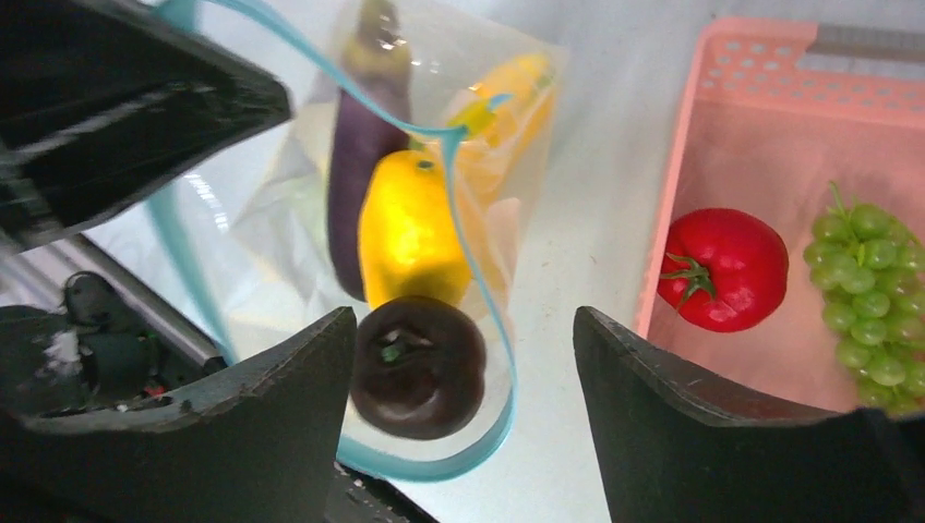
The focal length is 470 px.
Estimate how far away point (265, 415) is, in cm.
8.3
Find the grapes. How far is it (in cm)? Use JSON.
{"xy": [867, 278], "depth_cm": 29.4}
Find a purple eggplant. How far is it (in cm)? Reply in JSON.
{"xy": [355, 163], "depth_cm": 22.7}
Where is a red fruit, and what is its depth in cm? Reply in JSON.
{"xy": [727, 269], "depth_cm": 28.6}
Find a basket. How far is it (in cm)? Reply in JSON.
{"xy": [785, 82], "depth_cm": 32.1}
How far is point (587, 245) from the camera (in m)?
0.370
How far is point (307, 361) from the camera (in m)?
0.104
